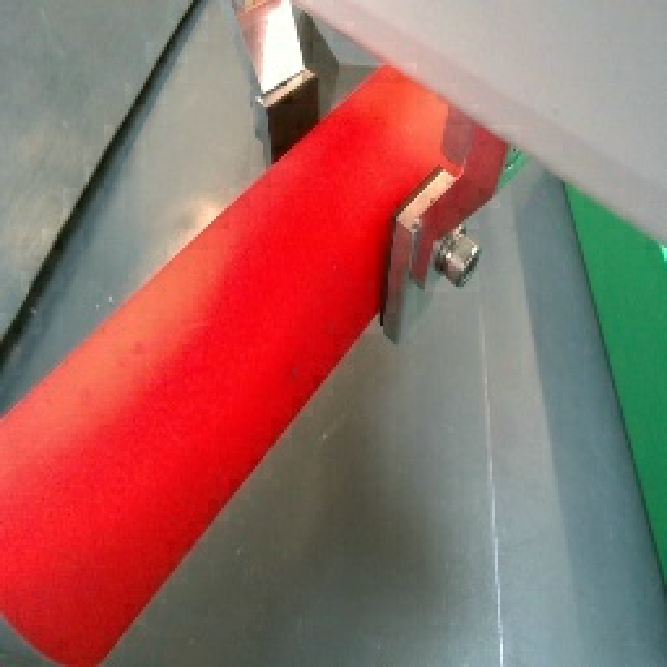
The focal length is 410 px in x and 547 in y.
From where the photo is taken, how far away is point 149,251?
0.25 m

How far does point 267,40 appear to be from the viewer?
0.14 meters

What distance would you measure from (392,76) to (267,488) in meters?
0.14

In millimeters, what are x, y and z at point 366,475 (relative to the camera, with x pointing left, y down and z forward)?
(-18, 48, 183)

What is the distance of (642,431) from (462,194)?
5.26 inches

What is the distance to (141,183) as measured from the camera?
27.7cm

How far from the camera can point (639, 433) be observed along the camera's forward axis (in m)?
0.18

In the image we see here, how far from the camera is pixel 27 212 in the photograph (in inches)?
9.21

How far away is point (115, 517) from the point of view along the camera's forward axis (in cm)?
9.4

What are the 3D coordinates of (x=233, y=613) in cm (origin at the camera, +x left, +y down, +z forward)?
(3.7, 8.3, 16.0)

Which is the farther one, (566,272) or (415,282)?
(566,272)

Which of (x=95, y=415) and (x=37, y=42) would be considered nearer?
(x=95, y=415)

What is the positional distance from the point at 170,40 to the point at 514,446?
363 millimetres

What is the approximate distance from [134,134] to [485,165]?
11.07 inches

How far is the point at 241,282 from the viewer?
11.2 centimetres

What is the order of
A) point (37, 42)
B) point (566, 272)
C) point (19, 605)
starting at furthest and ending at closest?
point (37, 42) → point (566, 272) → point (19, 605)

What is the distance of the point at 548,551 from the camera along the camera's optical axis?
166mm

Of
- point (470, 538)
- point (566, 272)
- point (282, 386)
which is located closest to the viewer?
point (282, 386)

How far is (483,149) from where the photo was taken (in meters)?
0.10

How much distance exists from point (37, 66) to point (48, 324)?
133mm

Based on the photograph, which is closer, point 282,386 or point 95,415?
point 95,415

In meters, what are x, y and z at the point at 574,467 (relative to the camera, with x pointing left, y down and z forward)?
(-0.112, 0.045, 0.181)

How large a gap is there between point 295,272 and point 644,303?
16.5 cm
